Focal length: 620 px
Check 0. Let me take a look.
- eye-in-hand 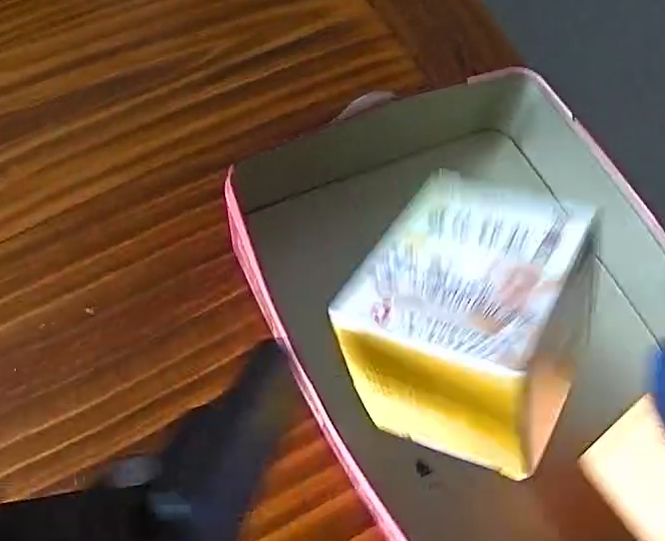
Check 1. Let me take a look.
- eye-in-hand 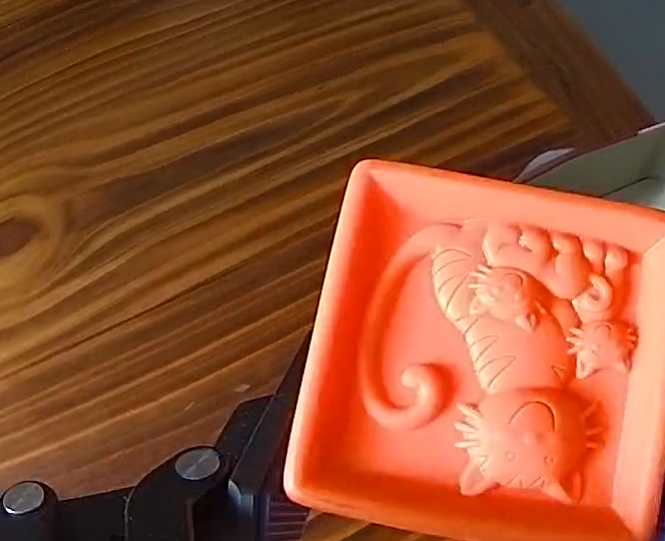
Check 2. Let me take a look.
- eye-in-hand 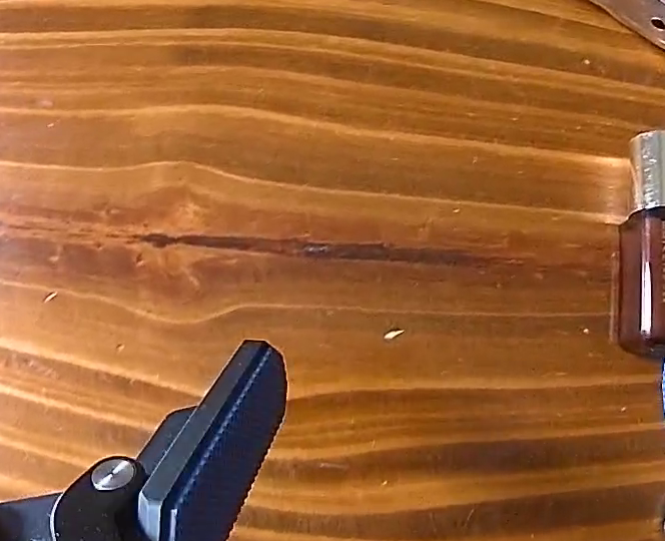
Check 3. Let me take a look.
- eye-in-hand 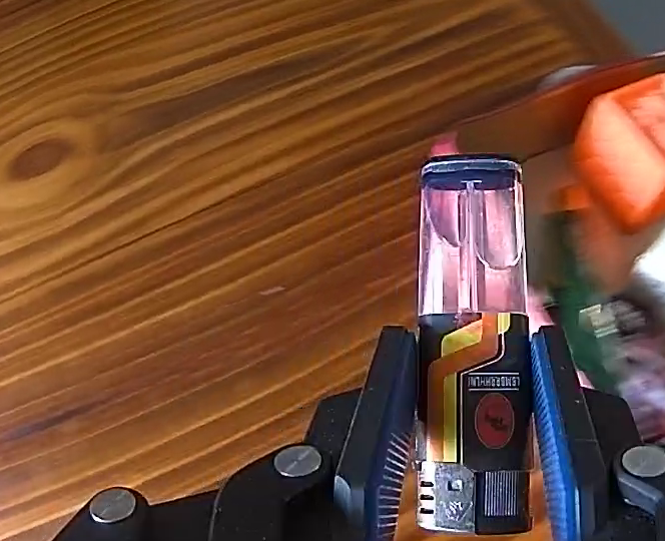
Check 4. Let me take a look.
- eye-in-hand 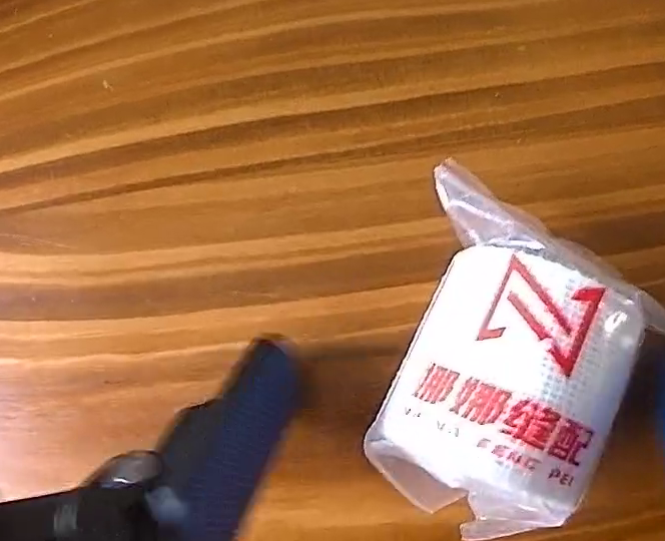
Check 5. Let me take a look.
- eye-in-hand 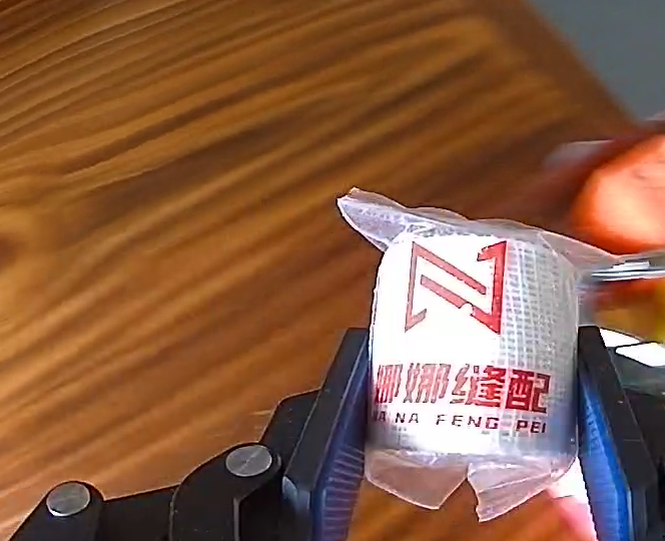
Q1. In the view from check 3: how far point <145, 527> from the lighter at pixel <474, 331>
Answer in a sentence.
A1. Taking depth into account, point <145, 527> and the lighter at pixel <474, 331> are 2.9 in apart.

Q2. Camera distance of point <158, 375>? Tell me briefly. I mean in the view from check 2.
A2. Along the camera's viewing axis, point <158, 375> is 6.1 in out.

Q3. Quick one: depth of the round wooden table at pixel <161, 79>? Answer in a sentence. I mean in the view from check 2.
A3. The scene depth at the round wooden table at pixel <161, 79> is 6.8 in.

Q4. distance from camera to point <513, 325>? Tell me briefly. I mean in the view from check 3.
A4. The scene depth at point <513, 325> is 4.7 in.

